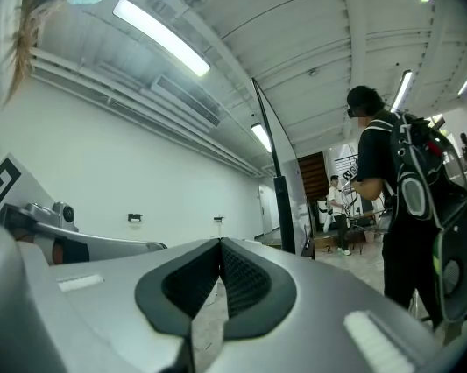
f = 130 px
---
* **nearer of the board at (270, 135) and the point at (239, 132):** The board at (270, 135).
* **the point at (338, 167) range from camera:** 3.84 m.
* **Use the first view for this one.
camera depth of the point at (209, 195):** 2.73 m.
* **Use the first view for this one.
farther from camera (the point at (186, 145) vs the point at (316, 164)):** The point at (316, 164).
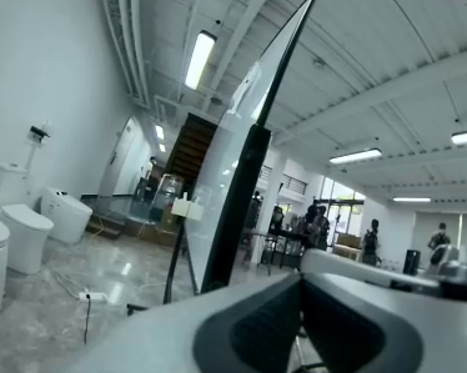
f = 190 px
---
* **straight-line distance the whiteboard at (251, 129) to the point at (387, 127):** 3.01 m.
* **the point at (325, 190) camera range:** 4.07 m.
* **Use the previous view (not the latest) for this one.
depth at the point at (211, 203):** 2.72 m.
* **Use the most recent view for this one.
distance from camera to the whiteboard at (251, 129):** 0.30 m.
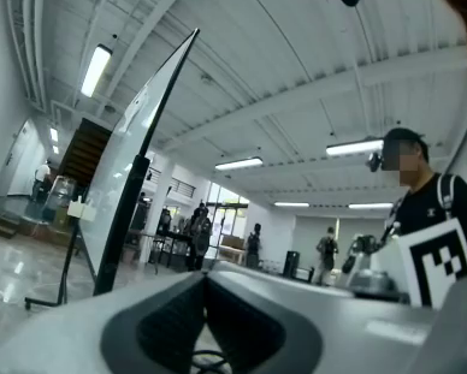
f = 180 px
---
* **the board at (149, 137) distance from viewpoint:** 0.40 m.
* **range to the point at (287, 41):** 1.45 m.
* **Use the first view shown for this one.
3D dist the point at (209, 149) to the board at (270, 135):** 2.62 m.
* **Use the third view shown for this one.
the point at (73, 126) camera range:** 3.34 m.
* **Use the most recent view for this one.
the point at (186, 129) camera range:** 3.29 m.
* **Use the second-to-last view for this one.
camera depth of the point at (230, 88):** 2.88 m.
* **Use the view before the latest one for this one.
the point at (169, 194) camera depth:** 4.43 m.
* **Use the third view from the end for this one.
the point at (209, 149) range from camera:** 2.91 m.
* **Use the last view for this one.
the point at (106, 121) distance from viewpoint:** 2.99 m.
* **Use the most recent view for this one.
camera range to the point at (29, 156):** 2.85 m.
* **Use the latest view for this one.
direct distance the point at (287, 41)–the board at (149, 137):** 1.78 m.
